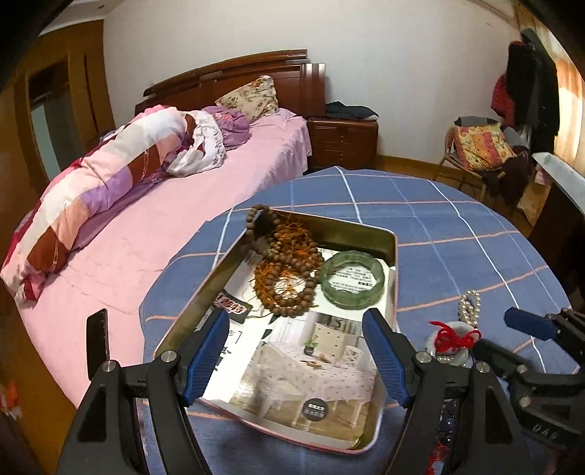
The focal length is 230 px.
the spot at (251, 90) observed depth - 54 in
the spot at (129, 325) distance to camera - 13 in
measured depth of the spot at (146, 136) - 26 in
